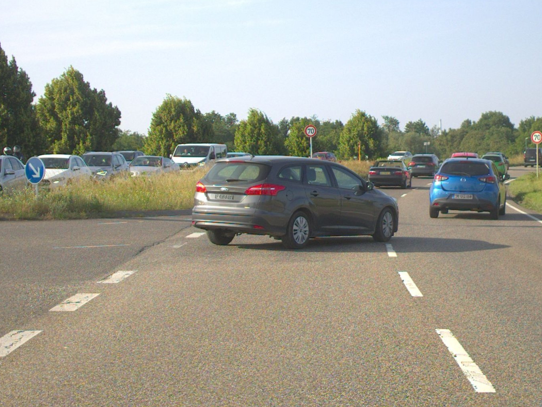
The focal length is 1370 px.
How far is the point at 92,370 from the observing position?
31.7 feet

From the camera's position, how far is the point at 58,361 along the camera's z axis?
10186 mm

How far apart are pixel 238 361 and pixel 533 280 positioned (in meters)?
7.76

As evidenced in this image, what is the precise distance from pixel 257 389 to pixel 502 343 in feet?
10.1

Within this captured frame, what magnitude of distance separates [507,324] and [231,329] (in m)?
2.59

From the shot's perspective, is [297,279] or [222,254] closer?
[297,279]

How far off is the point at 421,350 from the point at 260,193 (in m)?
10.7

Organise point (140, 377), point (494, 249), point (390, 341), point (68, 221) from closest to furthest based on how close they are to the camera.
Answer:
point (140, 377) → point (390, 341) → point (494, 249) → point (68, 221)

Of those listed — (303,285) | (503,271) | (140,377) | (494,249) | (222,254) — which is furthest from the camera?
(494,249)

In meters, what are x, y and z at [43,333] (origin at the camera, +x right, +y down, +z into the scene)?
(-1.93, 1.10, 11.68)

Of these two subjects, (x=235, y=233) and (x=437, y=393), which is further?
(x=235, y=233)

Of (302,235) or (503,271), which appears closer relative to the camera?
(503,271)

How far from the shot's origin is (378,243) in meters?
23.7

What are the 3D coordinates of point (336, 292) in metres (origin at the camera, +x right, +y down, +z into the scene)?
(0.73, 0.99, 15.39)

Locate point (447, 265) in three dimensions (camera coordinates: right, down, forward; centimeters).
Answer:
(245, 86, 1901)

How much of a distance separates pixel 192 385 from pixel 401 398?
141cm

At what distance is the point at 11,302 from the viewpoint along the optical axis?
46.1ft

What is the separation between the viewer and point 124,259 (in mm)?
19975

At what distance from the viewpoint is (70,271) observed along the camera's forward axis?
17.6m

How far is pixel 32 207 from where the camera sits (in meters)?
30.1

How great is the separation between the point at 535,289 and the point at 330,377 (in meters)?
7.01

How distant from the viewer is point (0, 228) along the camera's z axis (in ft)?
88.0

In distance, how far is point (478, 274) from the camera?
1790 centimetres
